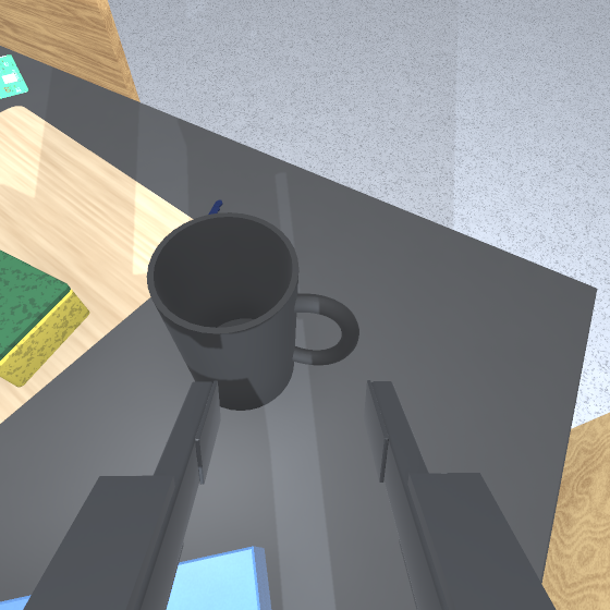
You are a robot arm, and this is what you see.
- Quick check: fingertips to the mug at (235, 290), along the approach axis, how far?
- 12.5 centimeters more.
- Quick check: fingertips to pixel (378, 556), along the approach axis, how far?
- 2.8 centimeters more.
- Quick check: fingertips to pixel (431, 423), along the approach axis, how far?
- 8.9 centimeters more.
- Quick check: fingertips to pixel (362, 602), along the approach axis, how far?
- 1.1 centimeters more.
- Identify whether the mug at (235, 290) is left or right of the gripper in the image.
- Pretty sure it's left.
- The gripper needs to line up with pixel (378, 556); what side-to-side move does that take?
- It comes to 4.7 centimeters to the right.
